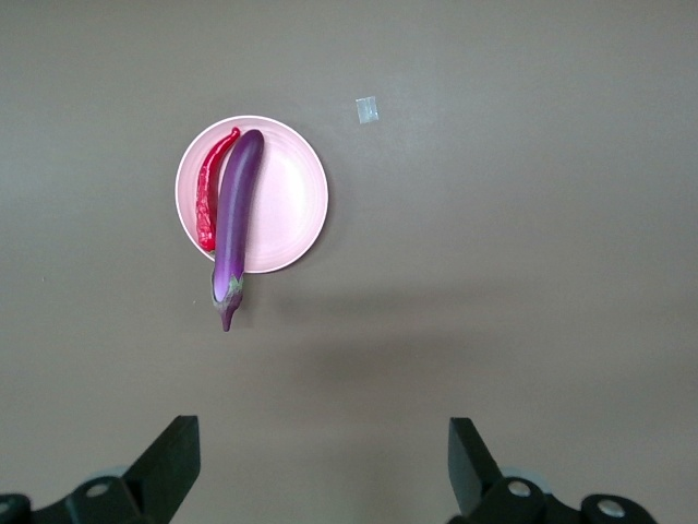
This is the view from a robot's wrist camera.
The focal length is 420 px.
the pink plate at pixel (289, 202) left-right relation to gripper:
left
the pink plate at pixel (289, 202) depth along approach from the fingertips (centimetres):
40
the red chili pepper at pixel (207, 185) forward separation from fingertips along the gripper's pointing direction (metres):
0.39
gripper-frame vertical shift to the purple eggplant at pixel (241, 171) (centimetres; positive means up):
15
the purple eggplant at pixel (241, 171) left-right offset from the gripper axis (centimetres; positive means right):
-13
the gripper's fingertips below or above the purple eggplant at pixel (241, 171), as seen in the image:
below
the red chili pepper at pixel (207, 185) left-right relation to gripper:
left
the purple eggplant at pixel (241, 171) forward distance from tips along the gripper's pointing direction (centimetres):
36
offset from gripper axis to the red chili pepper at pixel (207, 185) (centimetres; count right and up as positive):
(-18, 13)
